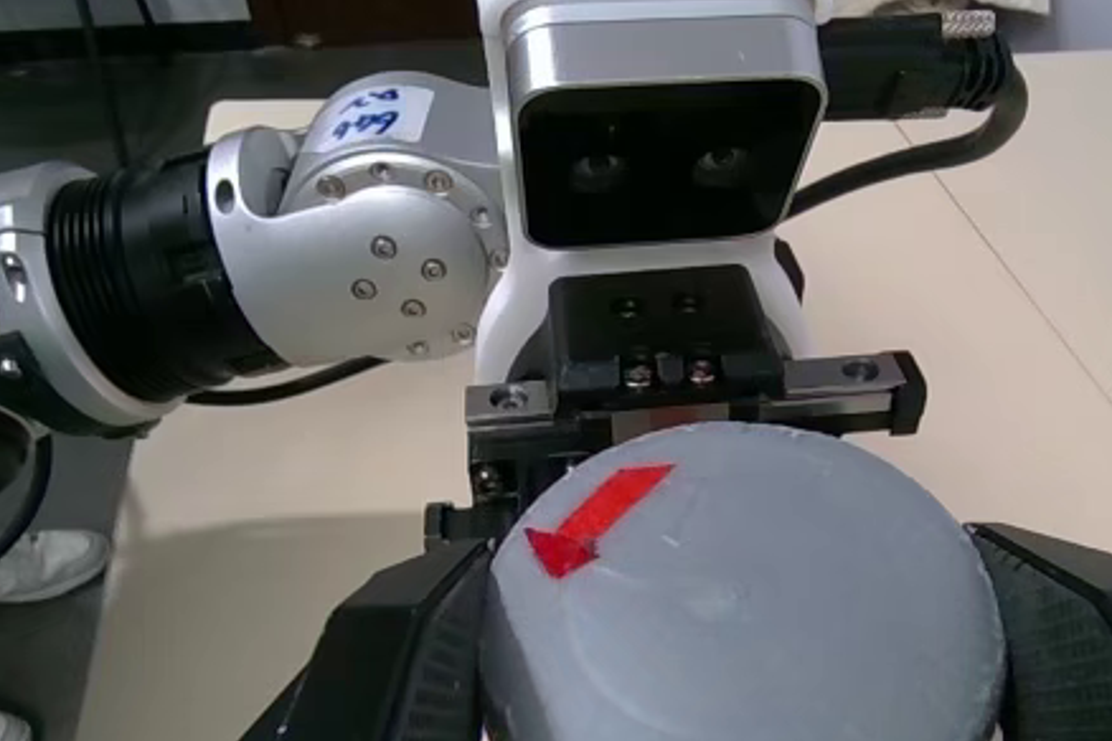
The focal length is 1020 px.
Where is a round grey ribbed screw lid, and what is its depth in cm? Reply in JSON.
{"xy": [734, 628], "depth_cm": 8.8}
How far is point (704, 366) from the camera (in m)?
0.159
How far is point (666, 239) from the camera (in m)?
0.169
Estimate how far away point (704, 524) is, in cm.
9.8
